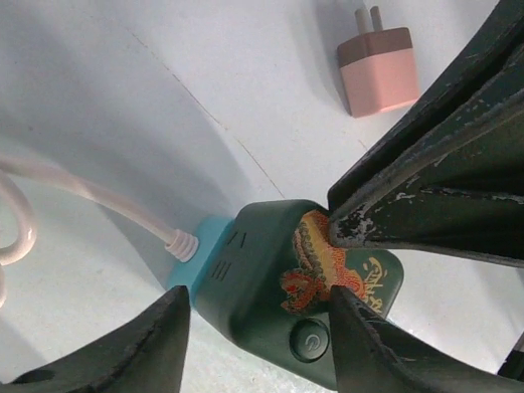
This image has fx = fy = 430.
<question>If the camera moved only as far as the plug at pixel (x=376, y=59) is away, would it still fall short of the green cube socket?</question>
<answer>no</answer>
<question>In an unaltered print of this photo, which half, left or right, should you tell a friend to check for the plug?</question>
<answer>right</answer>
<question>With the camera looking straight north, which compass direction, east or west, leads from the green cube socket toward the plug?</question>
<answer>east</answer>
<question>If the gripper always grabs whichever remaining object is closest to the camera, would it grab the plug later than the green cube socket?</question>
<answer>yes</answer>
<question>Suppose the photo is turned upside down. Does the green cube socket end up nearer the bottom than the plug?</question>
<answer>no</answer>
